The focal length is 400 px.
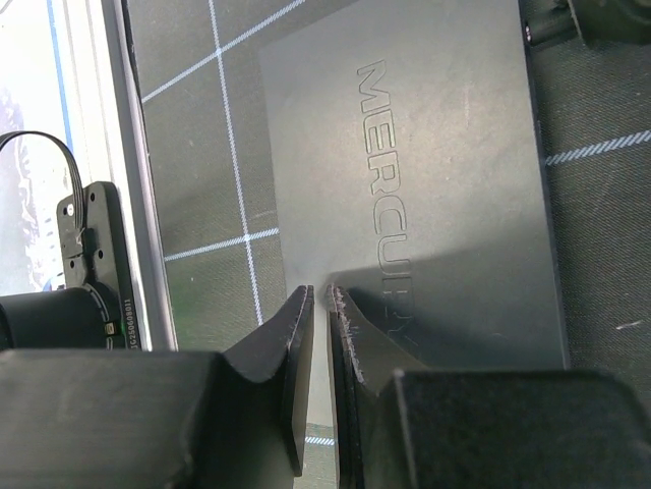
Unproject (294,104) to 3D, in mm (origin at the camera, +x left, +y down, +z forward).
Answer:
(14, -60, 171)

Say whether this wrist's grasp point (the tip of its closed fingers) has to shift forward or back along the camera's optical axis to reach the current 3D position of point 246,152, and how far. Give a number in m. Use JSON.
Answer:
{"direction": "forward", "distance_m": 0.059}

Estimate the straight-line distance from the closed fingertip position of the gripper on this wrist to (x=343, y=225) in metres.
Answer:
0.03

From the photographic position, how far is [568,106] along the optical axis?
13.1 cm

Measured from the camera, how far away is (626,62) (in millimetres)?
122

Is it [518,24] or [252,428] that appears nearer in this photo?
[252,428]

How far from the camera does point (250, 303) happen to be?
8.32 inches

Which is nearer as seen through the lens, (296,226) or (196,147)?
(296,226)

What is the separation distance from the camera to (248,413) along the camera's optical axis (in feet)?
0.16

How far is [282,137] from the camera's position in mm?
175

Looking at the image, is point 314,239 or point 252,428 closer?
point 252,428

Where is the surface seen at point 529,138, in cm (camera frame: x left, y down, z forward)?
(-6.4, -3.3, 12.4)

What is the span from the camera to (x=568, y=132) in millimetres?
131

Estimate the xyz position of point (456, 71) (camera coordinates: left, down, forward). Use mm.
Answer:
(-43, -58, 133)

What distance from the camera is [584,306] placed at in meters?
0.13

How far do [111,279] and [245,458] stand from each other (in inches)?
9.76

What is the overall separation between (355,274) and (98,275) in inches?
7.99

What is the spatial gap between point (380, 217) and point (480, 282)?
42mm

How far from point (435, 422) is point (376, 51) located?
0.14 metres

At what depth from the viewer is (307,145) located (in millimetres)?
167

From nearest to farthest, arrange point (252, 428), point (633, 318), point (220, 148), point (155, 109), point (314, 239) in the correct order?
point (252, 428), point (633, 318), point (314, 239), point (220, 148), point (155, 109)

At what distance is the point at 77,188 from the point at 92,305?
0.08m

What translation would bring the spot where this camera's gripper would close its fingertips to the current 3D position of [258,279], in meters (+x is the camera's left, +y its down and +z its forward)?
(0.033, 0.001, 0.058)

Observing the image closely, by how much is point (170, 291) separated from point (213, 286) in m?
0.04

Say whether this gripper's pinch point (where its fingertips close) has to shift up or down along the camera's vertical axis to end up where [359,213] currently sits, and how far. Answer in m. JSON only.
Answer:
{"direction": "up", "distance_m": 0.030}

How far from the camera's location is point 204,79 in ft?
0.73

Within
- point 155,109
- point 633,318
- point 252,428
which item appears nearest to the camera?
point 252,428
